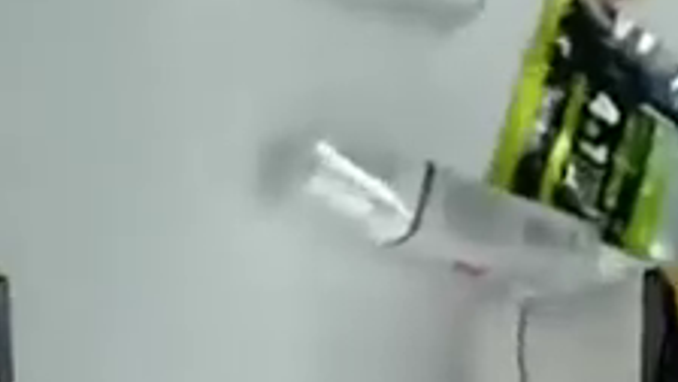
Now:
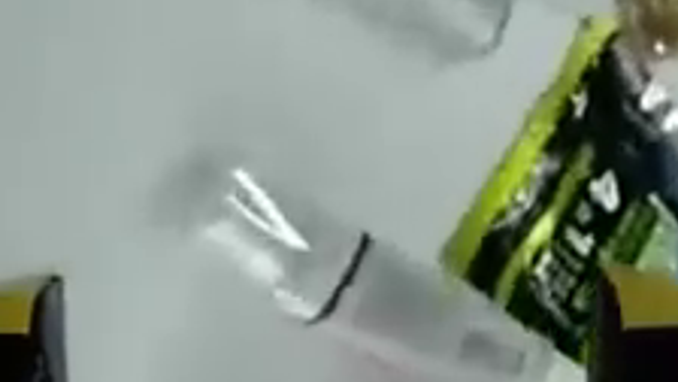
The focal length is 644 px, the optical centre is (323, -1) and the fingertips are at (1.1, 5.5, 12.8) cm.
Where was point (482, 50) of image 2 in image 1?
[472, 16]
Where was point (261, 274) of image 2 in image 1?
[356, 211]
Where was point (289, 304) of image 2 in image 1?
[381, 230]
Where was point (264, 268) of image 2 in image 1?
[357, 206]
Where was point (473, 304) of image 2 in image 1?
[525, 205]
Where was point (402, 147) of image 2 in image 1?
[431, 98]
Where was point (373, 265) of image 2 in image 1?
[440, 188]
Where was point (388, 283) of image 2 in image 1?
[455, 199]
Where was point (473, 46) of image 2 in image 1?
[465, 15]
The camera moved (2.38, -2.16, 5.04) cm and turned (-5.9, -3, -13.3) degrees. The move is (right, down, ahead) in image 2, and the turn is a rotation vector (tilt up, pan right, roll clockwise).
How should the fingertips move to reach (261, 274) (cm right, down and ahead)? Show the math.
Match in image 1: (356, 211)
Lens distortion: large, but it mostly cancels out here
With the camera's turn undone = (356, 211) rotated by (5.9, 3, 13.3) degrees = (347, 146)
Shift in y = 146 - 274 = -128 px
Pixels from centre = 146 - (-1) = 147 px
Depth = (focal length * move down - pixels from centre * move ahead) / shift = (644 * (-2.16) - 147 * 5.04) / (-128) = (-1391.04 - 740.88) / (-128) = -2131.92 / (-128) = 16.7 cm
Right of the camera ~ -1.7 cm
Down from the camera ~ 7.6 cm
From the fingertips = (right, down, depth) - fingertips = (-1.7, 7.6, 16.7) - (1.1, 5.5, 12.8) = (-2.8, 2.1, 3.9) cm
Between the fingers? no
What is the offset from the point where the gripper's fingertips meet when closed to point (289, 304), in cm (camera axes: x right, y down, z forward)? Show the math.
Match in image 1: (381, 230)
Lens distortion: too large to triangulate
Estimated depth ~ 15.8 cm
Right of the camera ~ -0.9 cm
Down from the camera ~ 8.1 cm
From the fingertips = (right, down, depth) - fingertips = (-0.9, 8.1, 15.8) - (1.1, 5.5, 12.8) = (-2.0, 2.6, 3.0) cm
Between the fingers? no
